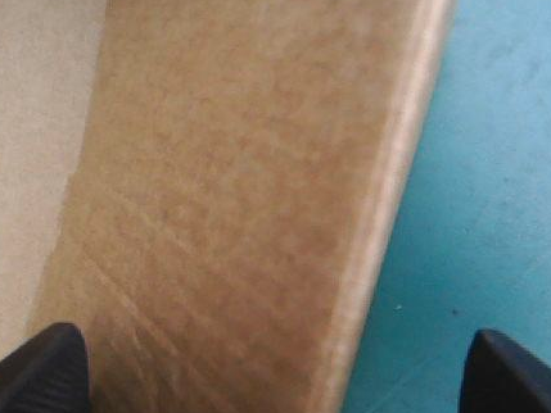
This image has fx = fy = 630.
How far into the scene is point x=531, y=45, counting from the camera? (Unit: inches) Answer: 7.0 inches
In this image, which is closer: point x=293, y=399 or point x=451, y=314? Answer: point x=293, y=399
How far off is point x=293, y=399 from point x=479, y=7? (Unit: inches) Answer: 5.4 inches
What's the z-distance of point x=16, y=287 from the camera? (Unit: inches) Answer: 8.2 inches
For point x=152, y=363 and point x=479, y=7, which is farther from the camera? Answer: point x=479, y=7
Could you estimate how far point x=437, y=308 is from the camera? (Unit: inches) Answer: 7.2 inches
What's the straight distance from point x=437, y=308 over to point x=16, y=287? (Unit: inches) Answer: 5.3 inches
